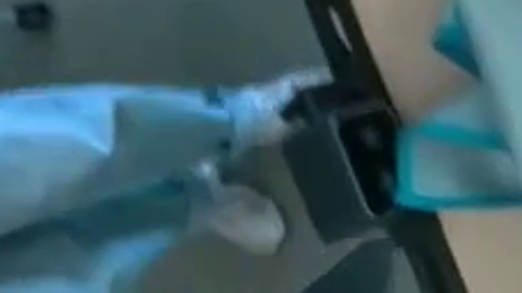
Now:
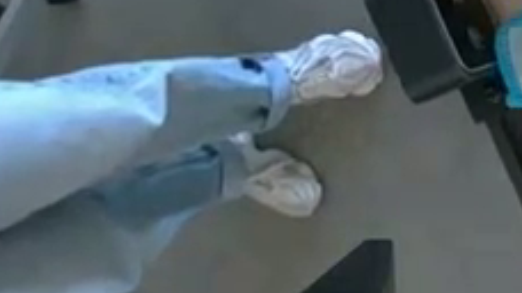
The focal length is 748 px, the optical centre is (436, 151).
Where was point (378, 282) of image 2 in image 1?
on the gripper
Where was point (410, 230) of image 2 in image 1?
hidden
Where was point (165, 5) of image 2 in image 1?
[137, 37]
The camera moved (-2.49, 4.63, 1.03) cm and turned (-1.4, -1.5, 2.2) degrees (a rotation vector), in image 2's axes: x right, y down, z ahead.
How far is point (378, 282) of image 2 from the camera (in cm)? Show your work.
Match in image 1: it moves with the camera, so can't triangulate
Depth by eye ≈ 8.9 cm
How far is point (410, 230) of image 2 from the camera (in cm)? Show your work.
Match in image 1: hidden, so can't triangulate
Depth by eye ≈ 131.5 cm
